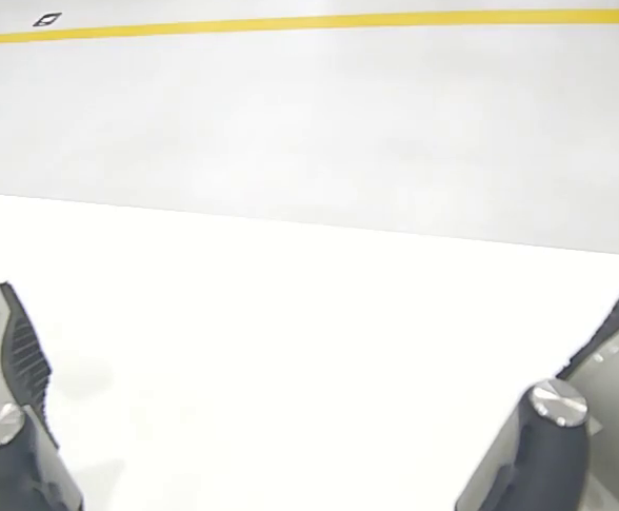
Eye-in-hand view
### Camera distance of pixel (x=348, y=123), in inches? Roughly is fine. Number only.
55

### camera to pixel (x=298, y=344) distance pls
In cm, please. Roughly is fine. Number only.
37

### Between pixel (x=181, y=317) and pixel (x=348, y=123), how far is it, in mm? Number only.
1108

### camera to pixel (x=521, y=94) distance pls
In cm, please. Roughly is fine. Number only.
139

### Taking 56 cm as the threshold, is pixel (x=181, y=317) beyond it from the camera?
nope

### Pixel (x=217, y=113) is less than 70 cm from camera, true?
nope

